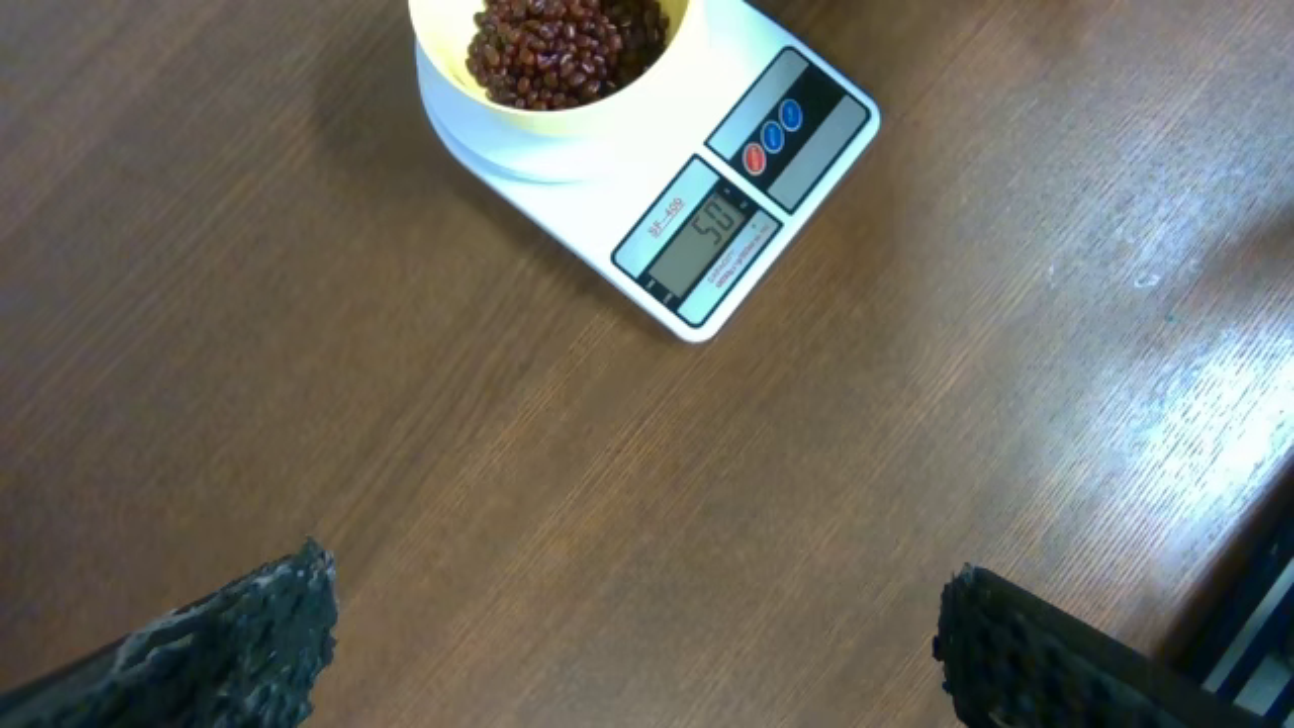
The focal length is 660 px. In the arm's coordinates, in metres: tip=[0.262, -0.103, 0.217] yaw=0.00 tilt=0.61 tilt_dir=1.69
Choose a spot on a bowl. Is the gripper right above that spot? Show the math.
Bowl: pixel (550, 122)
Where the gripper would land: (682, 506)
Offset right in the image ≈ -0.053 m
Offset up in the image ≈ 0.158 m
Image right, in the arm's axes = (cos(yaw), sin(yaw)) = (cos(0.00), sin(0.00)) = (1.000, 0.000)
Image up, in the arm's axes = (-sin(yaw), cos(yaw)) = (0.000, 1.000)
Move = offset right × image right + offset up × image up = -0.053 × (1.000, 0.000) + 0.158 × (0.000, 1.000) = (-0.053, 0.158) m
Goal = tip + move = (0.262, -0.103) + (-0.053, 0.158) = (0.209, 0.055) m
Distance to move = √((-0.053)² + 0.158²) = 0.167 m
Lined up (within 0.02 m)? 0.167 ≥ 0.02, so no
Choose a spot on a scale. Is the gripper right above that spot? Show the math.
Scale: pixel (680, 203)
Where the gripper would land: (682, 506)
Offset right in the image ≈ -0.001 m
Offset up in the image ≈ 0.145 m
Image right, in the arm's axes = (cos(yaw), sin(yaw)) = (cos(0.00), sin(0.00)) = (1.000, 0.000)
Image up, in the arm's axes = (-sin(yaw), cos(yaw)) = (0.000, 1.000)
Move = offset right × image right + offset up × image up = -0.001 × (1.000, 0.000) + 0.145 × (0.000, 1.000) = (-0.001, 0.145) m
Goal = tip + move = (0.262, -0.103) + (-0.001, 0.145) = (0.261, 0.042) m
Distance to move = √((-0.001)² + 0.145²) = 0.145 m
Lined up (within 0.02 m)? 0.145 ≥ 0.02, so no
